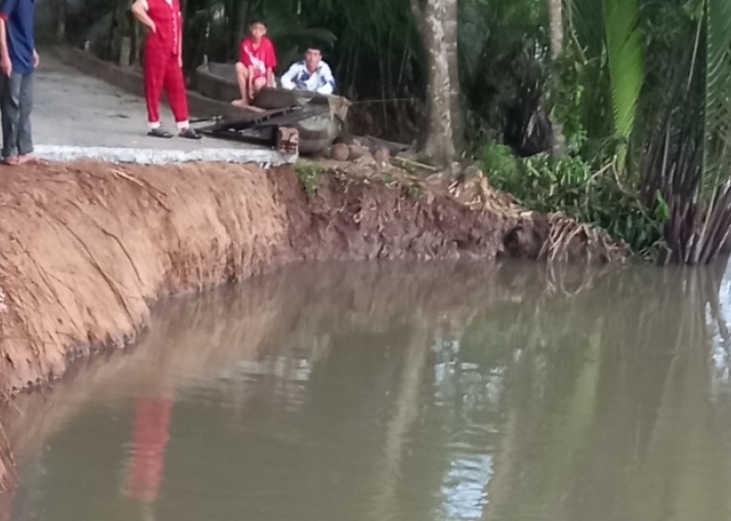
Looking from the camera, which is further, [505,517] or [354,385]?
[354,385]

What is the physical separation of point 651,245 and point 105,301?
559 cm

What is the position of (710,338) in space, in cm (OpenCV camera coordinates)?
(244, 56, 918)

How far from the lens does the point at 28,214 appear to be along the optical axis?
23.7 ft

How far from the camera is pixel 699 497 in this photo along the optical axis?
20.0ft

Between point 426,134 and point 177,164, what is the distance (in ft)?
10.3

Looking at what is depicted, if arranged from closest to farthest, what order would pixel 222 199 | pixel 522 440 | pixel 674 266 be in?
1. pixel 522 440
2. pixel 222 199
3. pixel 674 266

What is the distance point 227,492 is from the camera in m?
5.64

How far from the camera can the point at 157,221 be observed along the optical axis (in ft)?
28.3

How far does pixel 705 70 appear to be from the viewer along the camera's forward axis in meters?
10.7

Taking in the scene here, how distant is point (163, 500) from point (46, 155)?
348 cm

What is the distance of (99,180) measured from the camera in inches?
323

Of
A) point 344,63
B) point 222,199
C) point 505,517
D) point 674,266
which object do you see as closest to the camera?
point 505,517

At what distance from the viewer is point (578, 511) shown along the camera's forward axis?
5790mm

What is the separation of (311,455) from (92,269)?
2.12 m

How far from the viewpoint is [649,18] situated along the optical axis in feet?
36.8

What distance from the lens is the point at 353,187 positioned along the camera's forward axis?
1056 centimetres

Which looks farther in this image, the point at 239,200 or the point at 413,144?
the point at 413,144

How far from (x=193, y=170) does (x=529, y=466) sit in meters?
4.01

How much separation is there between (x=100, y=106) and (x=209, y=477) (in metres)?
6.11

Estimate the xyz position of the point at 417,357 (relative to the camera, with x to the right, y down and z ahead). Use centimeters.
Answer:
(33, 61, 809)

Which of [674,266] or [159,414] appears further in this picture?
[674,266]

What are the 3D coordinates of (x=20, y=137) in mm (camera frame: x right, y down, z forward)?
(-2110, -753, 7913)
